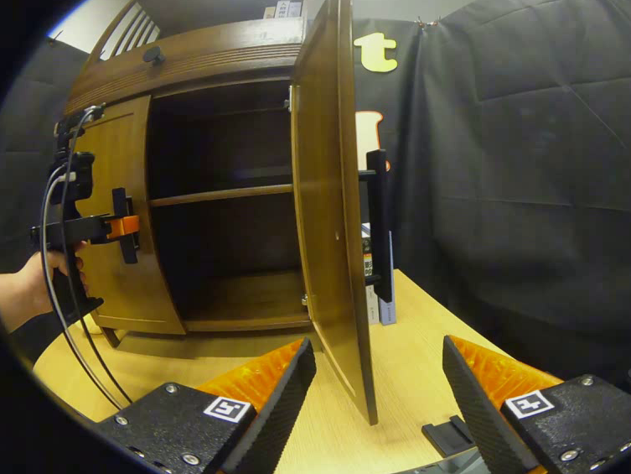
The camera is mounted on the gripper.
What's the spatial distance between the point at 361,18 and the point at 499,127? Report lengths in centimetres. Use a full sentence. The 3D distance between the point at 361,18 and the point at 499,127 comes to 79.0 centimetres.
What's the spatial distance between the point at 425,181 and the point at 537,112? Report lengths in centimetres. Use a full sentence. The 3D distance between the point at 425,181 and the point at 537,112 comes to 42.5 centimetres.
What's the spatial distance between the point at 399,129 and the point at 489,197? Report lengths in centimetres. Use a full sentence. The 3D distance between the point at 399,129 and the point at 489,197 comes to 41.7 centimetres.
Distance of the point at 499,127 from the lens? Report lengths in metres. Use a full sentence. Measured from the camera, the point at 499,127 is 0.484 metres away.
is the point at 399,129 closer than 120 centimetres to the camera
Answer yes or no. yes
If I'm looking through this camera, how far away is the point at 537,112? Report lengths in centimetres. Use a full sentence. The estimated depth of the point at 537,112 from the camera is 37.6 centimetres.
